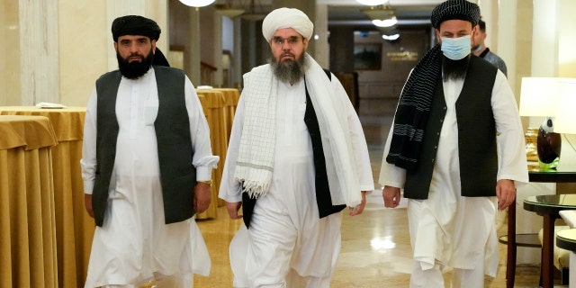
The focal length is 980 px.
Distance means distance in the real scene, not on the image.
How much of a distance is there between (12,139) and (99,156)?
0.52 metres

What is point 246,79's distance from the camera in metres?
4.76

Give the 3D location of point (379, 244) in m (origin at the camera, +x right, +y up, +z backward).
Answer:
(0.75, -0.82, -8.05)

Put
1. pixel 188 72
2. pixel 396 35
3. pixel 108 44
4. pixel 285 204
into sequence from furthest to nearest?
pixel 396 35 → pixel 188 72 → pixel 108 44 → pixel 285 204

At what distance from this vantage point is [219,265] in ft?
23.0

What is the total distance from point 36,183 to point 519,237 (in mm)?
3499

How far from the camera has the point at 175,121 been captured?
15.9 feet

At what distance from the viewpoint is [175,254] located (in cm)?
501

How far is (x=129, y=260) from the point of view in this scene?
4773mm

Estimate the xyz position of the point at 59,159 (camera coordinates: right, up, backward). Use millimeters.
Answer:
(-1292, -89, -5570)

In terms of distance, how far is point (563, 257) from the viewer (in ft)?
19.3

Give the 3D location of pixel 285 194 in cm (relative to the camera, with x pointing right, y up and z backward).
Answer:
(-1, -24, -460)

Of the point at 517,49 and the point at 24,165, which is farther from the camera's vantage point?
the point at 517,49

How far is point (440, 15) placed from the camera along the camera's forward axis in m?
4.79

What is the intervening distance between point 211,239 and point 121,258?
134 inches

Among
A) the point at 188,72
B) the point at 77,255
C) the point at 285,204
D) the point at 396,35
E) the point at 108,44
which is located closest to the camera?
the point at 285,204

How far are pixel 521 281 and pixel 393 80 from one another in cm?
4334

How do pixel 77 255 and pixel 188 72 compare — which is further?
pixel 188 72

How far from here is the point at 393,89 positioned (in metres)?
49.2

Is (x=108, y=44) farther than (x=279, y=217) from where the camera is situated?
Yes

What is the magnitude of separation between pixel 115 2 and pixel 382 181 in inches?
194

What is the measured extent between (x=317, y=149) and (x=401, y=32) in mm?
44900

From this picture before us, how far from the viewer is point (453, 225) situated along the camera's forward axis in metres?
4.82
